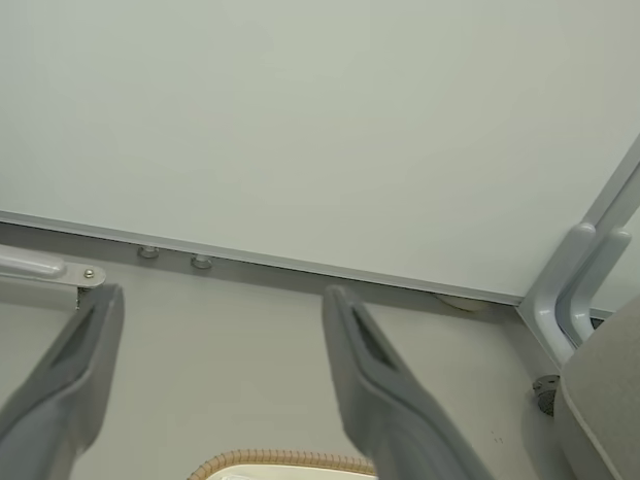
The photo places the point at (110, 196) at a depth of 28 inches.
The actual distance between the point at (534, 214) and the point at (202, 445) is close to 24 inches.
Along the camera's viewing axis, the point at (479, 432) is 30 inches out.
The distance from the camera to the point at (408, 259) is 34 inches.
The point at (261, 441) is at a depth of 24 inches.
The point at (479, 432) and the point at (473, 19) sit about 22 inches from each other.
Relative to the camera, the point at (534, 214) sits at a depth of 34 inches.
